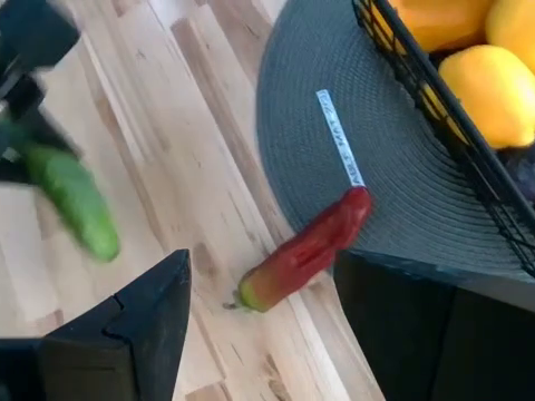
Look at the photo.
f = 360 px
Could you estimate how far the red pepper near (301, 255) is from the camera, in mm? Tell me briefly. It's 278 millimeters away.
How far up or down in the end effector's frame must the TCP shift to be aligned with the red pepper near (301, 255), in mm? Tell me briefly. It's 80 millimeters down in the gripper's frame.
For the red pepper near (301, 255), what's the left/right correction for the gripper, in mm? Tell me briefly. It's 43 millimeters to the right.
